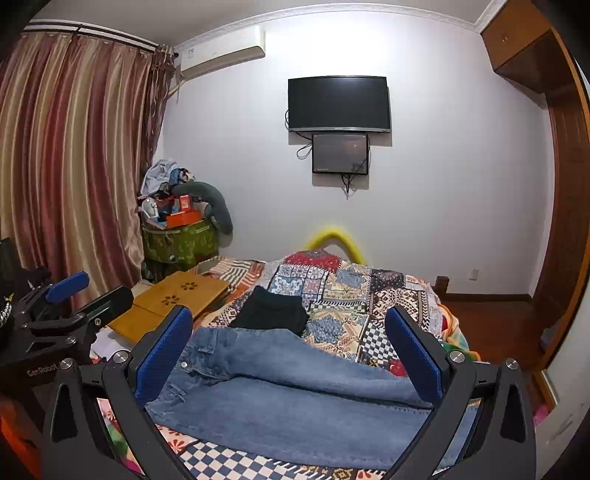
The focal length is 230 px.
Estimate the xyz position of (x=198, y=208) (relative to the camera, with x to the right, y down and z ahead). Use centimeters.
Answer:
(-70.4, -28.5, 166.7)

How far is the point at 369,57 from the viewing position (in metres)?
1.167

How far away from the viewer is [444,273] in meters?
1.497

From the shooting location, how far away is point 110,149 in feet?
4.051

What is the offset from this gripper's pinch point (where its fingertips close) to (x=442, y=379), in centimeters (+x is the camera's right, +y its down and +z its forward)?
(5.4, 1.2, -7.2)

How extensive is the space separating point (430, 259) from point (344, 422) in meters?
1.587

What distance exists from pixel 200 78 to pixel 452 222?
245.2 centimetres

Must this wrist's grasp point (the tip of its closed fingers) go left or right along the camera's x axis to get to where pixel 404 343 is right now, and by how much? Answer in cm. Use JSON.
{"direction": "right", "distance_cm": 5.3}

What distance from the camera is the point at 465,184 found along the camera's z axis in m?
1.250

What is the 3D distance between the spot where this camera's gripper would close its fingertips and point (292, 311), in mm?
567

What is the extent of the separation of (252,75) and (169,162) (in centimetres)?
105.9

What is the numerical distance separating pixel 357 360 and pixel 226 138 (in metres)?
1.791

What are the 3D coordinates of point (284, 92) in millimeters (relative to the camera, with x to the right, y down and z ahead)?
(-34, -1152, 1440)

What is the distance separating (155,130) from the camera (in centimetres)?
167.8

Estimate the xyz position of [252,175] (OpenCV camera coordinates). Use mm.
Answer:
(-289, -542, 1710)

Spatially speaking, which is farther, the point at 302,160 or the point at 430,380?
the point at 302,160

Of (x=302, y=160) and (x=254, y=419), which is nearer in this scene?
(x=254, y=419)

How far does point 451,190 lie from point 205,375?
1.757 meters

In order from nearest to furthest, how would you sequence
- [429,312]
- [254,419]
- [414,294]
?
[254,419] → [429,312] → [414,294]

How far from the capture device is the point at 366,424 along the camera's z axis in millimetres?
271

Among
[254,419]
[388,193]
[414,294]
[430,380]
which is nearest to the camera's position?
[430,380]

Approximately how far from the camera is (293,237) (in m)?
1.768

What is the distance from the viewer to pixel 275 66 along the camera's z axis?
1382mm

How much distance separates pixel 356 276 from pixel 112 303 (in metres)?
0.860

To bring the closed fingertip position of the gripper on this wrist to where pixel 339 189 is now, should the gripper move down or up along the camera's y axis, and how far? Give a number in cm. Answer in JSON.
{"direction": "up", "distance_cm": 42.7}

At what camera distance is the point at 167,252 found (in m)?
1.601

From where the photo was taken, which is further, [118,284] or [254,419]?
[118,284]
